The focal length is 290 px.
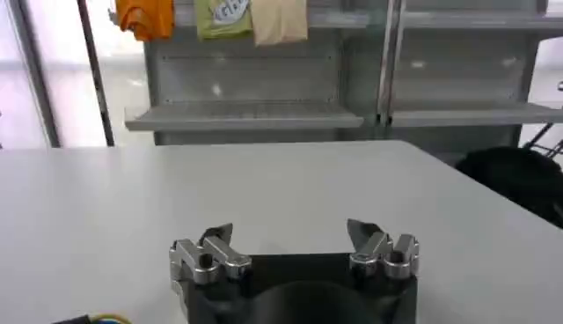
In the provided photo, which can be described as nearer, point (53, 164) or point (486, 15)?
point (53, 164)

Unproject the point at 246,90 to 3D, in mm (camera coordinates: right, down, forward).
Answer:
(-186, -377, 1423)

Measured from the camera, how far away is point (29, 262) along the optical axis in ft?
0.815

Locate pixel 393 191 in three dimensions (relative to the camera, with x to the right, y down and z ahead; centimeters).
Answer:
(14.3, 3.1, 38.3)

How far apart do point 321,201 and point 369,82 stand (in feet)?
2.816

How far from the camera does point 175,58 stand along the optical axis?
1.353 meters

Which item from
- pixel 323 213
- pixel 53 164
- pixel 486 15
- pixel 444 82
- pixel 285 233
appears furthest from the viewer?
pixel 444 82

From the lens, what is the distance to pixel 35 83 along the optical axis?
1.570 m

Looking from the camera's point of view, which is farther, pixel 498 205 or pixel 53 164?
pixel 53 164

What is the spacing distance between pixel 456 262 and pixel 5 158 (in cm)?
69.3

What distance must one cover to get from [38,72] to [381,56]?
5.791 ft

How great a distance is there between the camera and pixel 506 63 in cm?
145.6

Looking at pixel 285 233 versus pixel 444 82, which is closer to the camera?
pixel 285 233

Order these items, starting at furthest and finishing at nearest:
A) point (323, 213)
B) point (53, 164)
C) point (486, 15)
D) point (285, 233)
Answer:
point (486, 15)
point (53, 164)
point (323, 213)
point (285, 233)

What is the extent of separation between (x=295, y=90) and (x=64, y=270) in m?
1.308

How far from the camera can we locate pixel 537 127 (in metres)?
1.636

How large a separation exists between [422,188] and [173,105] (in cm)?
120.8

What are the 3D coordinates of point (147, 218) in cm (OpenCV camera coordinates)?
(-15.1, 5.6, 31.9)

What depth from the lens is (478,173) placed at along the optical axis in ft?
4.332

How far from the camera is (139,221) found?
1.026 feet

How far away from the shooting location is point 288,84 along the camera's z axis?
1427 millimetres

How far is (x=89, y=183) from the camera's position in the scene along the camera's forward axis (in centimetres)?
40.6

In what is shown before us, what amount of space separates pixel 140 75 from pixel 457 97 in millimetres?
1684
